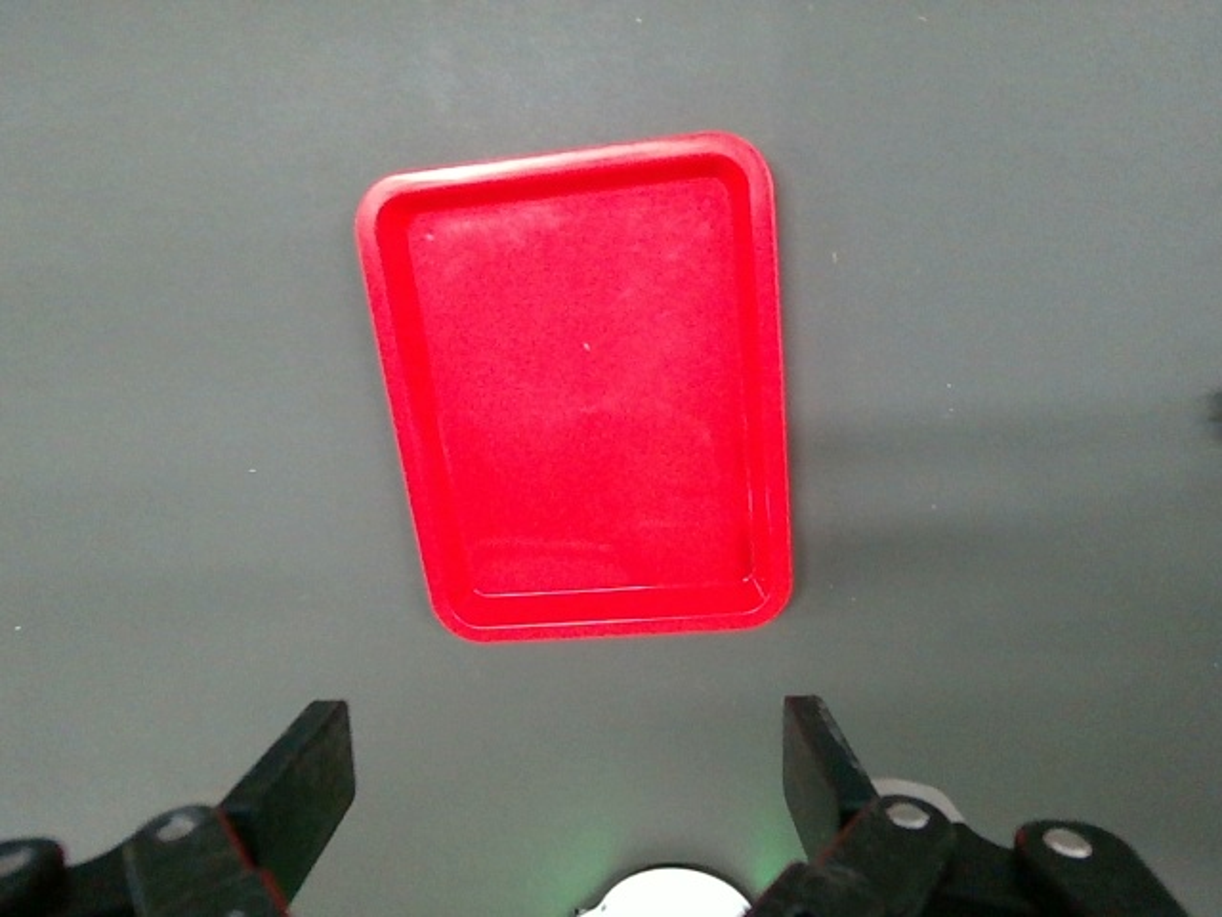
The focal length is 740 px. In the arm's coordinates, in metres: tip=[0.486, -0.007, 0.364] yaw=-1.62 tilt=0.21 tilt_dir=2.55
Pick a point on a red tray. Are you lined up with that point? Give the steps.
Red tray: pixel (575, 306)
Spot straight below the gripper: (658, 414)
Gap right in the image ~ -0.055 m
Gap up in the image ~ 0.075 m
Image right, in the arm's axes = (cos(yaw), sin(yaw)) = (cos(-1.62), sin(-1.62)) = (-0.049, -0.999)
Image up, in the arm's axes = (-sin(yaw), cos(yaw)) = (0.999, -0.049)
Move = gap right * image right + gap up * image up = -0.055 * (-0.049, -0.999) + 0.075 * (0.999, -0.049) = (0.078, 0.051) m
Goal = tip + move = (0.486, -0.007) + (0.078, 0.051) = (0.564, 0.044) m
Length of the move = sqrt(0.078**2 + 0.051**2) = 0.093 m
Lined up (within 0.02 m)? 0.093 >= 0.02, so no
